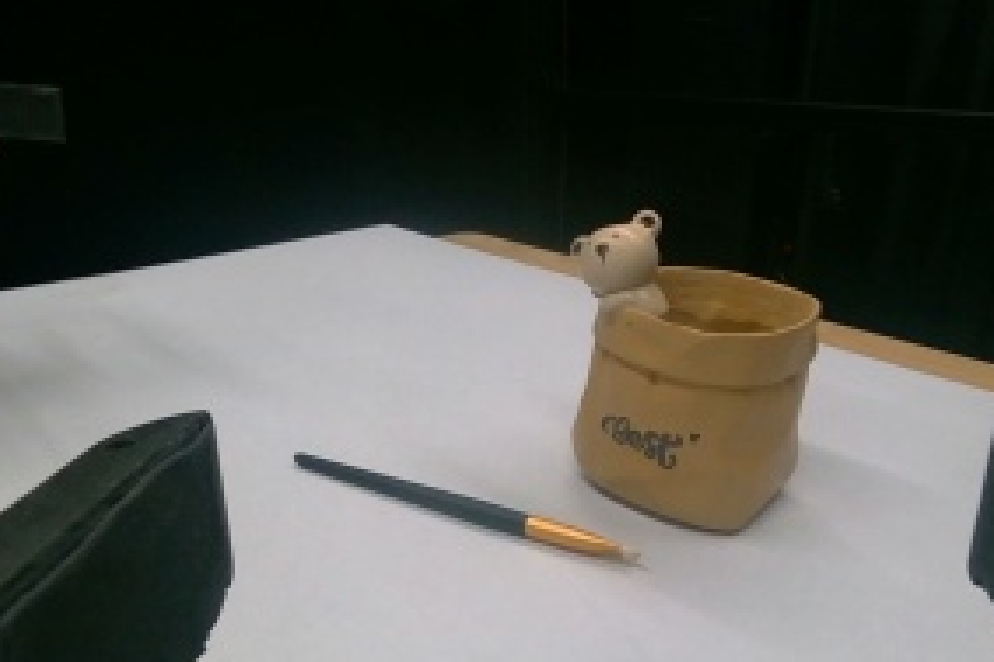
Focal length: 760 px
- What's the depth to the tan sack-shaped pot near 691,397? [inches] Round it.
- It's 10 in away.
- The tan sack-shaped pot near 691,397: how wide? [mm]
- 73 mm, roughly.
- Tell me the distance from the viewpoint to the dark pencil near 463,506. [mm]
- Around 279 mm.
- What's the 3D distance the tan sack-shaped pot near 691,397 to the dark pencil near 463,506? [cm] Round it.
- I get 9 cm.
